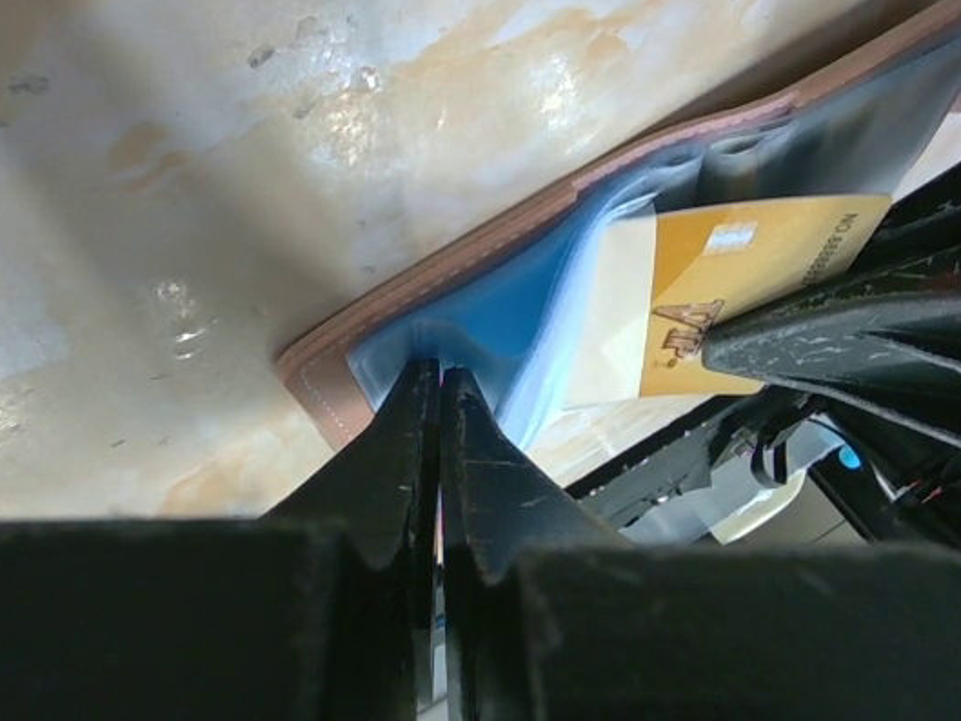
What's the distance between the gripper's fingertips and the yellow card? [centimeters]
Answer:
7
